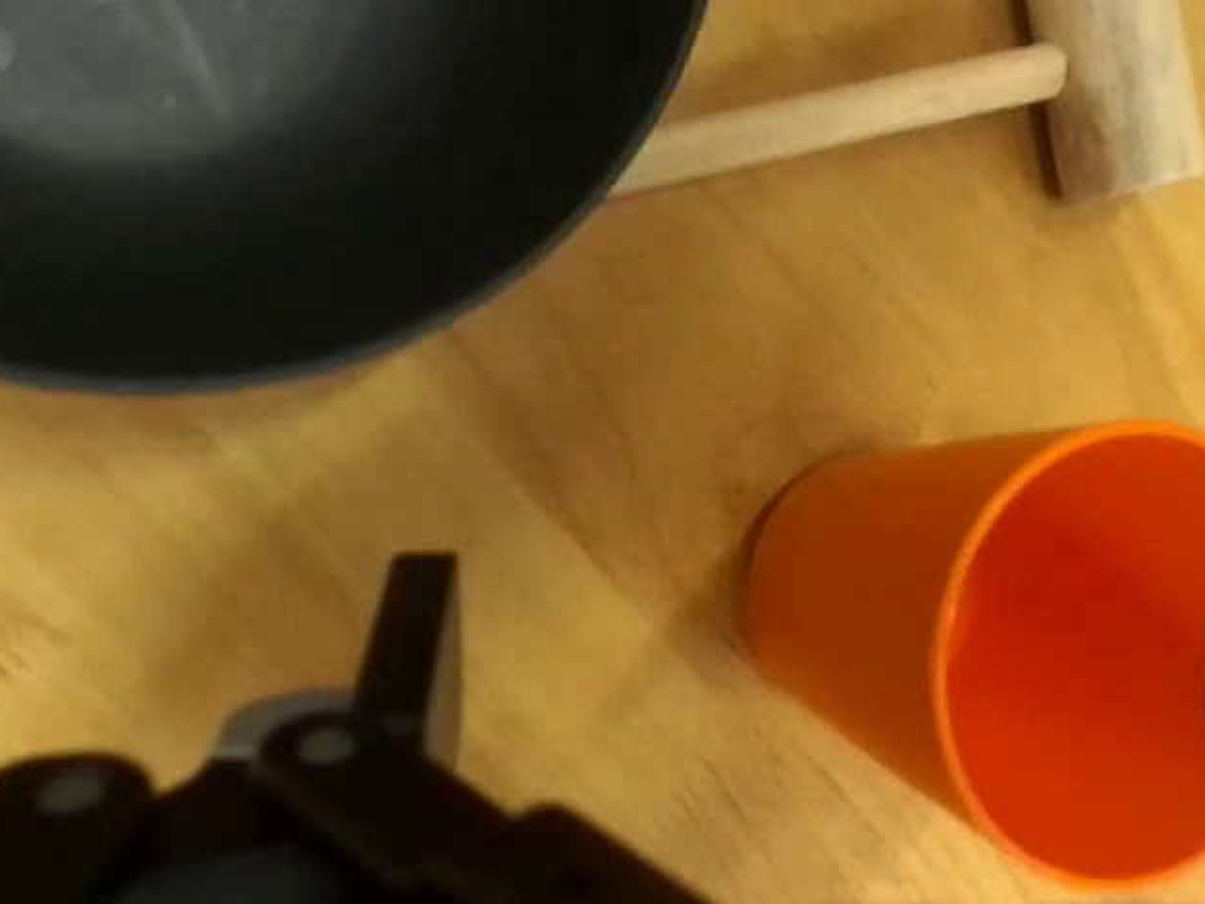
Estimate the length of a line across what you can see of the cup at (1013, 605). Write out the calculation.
Actual size ≈ 6.6 cm
Opposite edges: (979, 825), (1041, 432)
Size in pixels = √((1041 − 979)² + (825 − 432)²) = 398 px
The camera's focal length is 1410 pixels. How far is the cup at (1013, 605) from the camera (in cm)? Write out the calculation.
Distance from the camera = focal length × actual size ÷ size in pixels = 1410 × 6.6 ÷ 398 = 23.4 cm
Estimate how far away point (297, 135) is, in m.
0.249
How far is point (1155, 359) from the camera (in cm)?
33.2
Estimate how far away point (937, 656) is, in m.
0.213
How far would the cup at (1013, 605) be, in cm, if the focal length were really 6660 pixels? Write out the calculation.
Distance from the camera = focal length × actual size ÷ size in pixels = 6660 × 6.6 ÷ 398 = 110.4 cm
